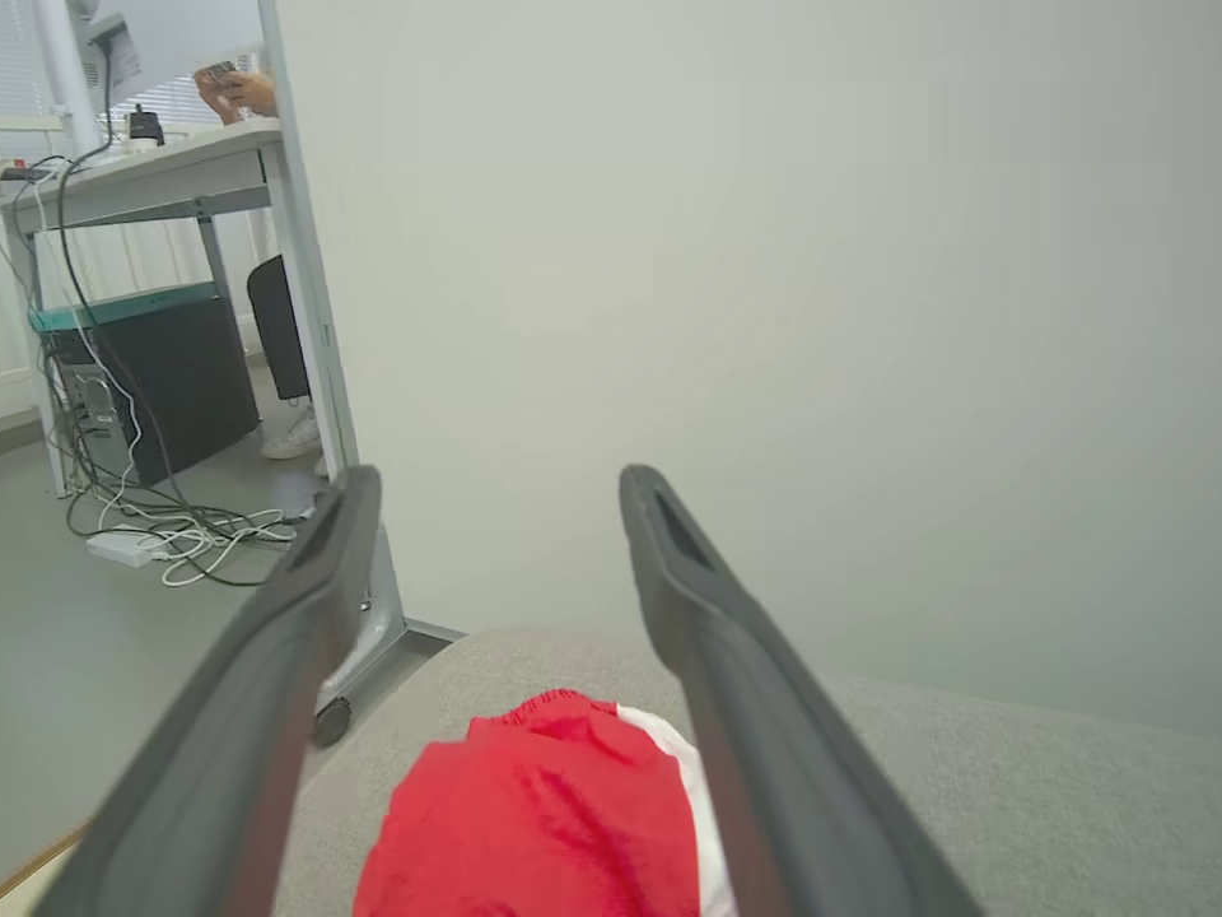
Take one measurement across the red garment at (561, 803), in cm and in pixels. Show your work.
Actual span: about 10.2 cm
Edge pixels: (391, 803), (688, 803)
Apparent span = 688 - 391 = 297 px
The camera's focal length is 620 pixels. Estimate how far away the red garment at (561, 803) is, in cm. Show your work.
Depth = focal length * actual span / apparent span = 620 * 10.2 / 297 = 21.3 cm
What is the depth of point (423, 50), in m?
0.600
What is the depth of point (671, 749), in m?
0.250
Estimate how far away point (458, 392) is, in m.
0.726
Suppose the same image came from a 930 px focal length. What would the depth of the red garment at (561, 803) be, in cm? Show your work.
Depth = focal length * actual span / apparent span = 930 * 10.2 / 297 = 31.9 cm
